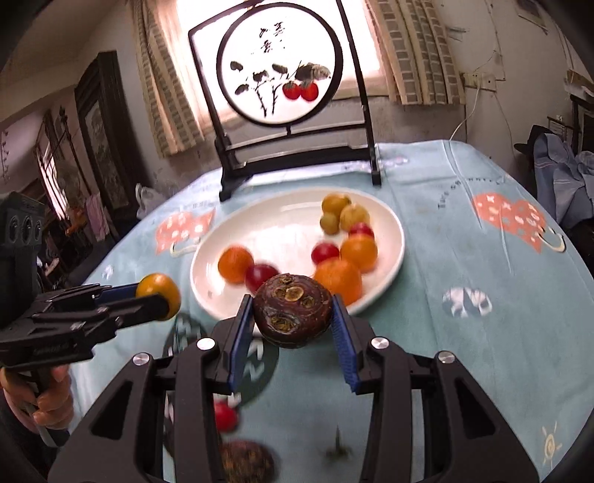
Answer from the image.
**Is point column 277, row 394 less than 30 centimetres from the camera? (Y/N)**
Y.

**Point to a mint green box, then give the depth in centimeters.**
Not in this picture.

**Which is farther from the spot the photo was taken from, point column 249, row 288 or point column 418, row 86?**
Point column 418, row 86.

